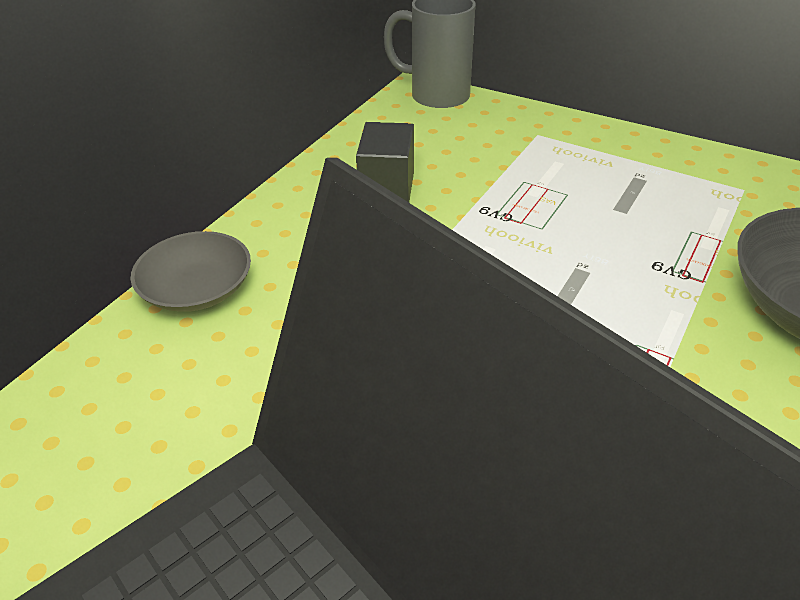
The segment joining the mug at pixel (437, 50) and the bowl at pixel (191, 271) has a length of 14.3 in.
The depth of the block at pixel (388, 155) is 23.7 in.
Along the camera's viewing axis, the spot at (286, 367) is 15.7 in out.
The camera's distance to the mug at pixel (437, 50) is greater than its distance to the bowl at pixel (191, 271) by 6.6 in.
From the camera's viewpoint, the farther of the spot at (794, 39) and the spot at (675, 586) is the spot at (794, 39).
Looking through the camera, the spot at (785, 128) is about 103.1 in away.
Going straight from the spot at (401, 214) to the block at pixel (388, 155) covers 11.5 in.
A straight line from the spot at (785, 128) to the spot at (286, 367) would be 109.6 in long.
